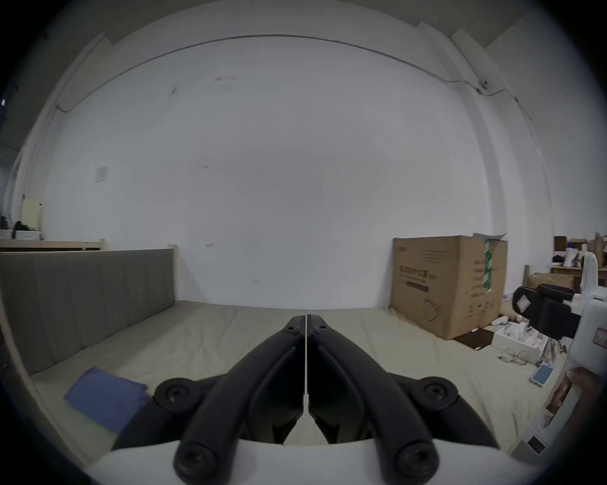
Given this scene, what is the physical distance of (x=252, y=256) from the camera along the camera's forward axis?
1.158 metres

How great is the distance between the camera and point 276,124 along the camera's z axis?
1.177m

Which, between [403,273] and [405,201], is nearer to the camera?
[403,273]

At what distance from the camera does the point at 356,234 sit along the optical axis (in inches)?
48.31

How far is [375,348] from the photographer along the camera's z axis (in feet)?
2.143

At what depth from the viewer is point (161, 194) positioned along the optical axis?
3.570 feet

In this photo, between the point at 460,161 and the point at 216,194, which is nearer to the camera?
the point at 216,194

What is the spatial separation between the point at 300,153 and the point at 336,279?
35.34 inches

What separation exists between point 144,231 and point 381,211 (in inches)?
69.26

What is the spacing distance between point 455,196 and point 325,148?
1.290 meters

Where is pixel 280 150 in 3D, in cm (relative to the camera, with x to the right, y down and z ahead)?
(-15.7, -63.5, 118.0)

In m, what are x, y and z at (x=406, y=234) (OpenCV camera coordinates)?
(0.771, -0.057, 1.269)

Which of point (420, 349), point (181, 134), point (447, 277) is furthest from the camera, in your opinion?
point (181, 134)

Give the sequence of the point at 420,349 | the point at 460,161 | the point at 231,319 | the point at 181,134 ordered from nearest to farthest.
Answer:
1. the point at 420,349
2. the point at 231,319
3. the point at 181,134
4. the point at 460,161

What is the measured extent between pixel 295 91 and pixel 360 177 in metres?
0.901

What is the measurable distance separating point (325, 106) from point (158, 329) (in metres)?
1.801

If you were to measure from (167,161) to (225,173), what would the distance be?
21.04 inches

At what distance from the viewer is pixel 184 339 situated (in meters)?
0.607

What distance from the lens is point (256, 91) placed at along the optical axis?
1160 millimetres

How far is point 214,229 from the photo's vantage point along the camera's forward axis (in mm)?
1134

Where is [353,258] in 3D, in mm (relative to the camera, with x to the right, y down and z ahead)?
(337, 106, 1224)

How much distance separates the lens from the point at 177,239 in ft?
3.626
